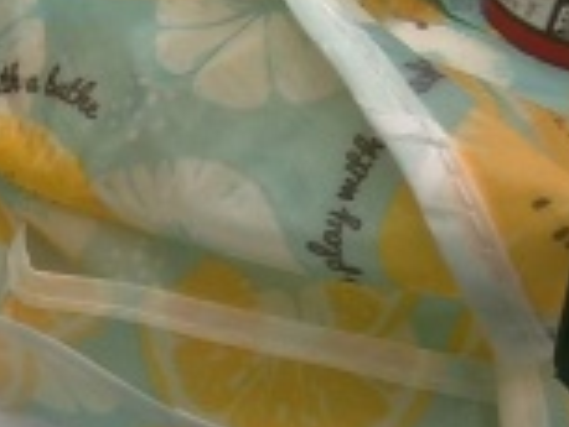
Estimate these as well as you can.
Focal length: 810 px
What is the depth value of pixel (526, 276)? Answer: 0.116 m
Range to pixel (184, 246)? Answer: 0.144 m
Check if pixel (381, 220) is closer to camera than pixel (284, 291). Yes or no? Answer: yes
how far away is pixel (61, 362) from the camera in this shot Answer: 0.123 m
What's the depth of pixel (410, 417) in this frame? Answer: 0.148 m
